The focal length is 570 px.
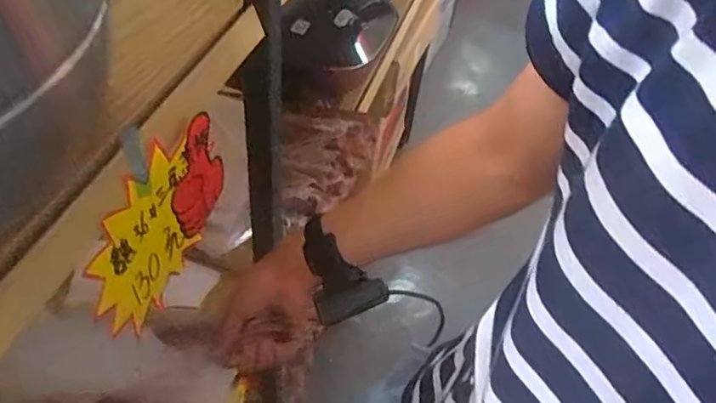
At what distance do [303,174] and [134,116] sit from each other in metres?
0.476

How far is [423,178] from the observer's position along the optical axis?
0.469 m

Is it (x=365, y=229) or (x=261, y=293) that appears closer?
(x=365, y=229)

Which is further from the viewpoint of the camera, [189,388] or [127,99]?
[189,388]

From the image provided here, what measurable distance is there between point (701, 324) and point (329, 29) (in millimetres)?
980

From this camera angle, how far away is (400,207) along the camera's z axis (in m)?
0.488

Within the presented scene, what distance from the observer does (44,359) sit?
60.0cm

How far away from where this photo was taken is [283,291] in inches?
22.85

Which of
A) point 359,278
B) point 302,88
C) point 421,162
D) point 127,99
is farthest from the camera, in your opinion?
point 302,88

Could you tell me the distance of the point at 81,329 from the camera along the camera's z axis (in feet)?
2.015

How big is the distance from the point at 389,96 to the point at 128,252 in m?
1.116

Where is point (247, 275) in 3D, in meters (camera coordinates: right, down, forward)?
(-0.111, 0.074, 0.569)

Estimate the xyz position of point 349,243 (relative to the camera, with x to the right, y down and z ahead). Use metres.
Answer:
(-0.007, 0.038, 0.519)

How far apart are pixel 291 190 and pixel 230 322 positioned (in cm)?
27.3

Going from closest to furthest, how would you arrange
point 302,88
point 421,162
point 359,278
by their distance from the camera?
point 421,162
point 359,278
point 302,88

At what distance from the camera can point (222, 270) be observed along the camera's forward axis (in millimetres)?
851

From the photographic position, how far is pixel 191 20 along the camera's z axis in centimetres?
47.1

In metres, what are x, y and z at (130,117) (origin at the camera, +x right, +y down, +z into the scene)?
(-0.152, -0.056, 0.382)

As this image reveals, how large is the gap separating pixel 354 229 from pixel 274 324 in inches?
5.86

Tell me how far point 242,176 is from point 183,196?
0.396 meters

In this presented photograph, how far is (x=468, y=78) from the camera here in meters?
2.843

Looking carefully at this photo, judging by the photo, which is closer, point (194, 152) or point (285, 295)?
point (194, 152)

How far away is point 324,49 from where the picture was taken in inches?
42.78
